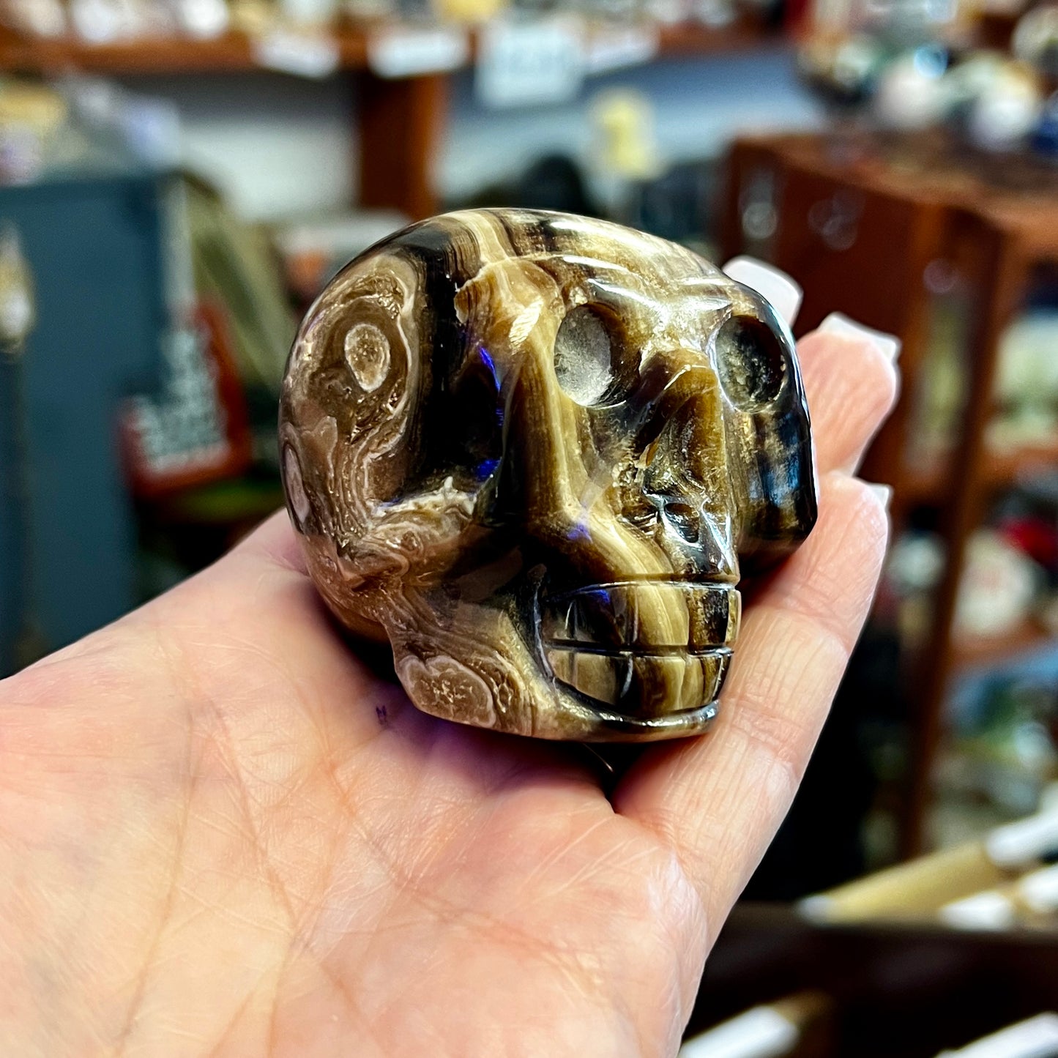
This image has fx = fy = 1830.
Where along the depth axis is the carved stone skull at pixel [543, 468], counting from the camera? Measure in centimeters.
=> Roughly 22.0 centimetres
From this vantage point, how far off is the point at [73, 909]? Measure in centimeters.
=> Roughly 20.9 centimetres
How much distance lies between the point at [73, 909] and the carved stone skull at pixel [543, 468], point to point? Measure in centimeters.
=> Roughly 7.5 centimetres
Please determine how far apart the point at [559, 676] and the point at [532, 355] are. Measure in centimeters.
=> Roughly 3.9 centimetres
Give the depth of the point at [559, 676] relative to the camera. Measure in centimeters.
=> Roughly 22.2 centimetres
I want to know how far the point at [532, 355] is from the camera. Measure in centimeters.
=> Roughly 21.8 centimetres
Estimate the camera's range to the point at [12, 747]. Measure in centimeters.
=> Roughly 21.6 centimetres
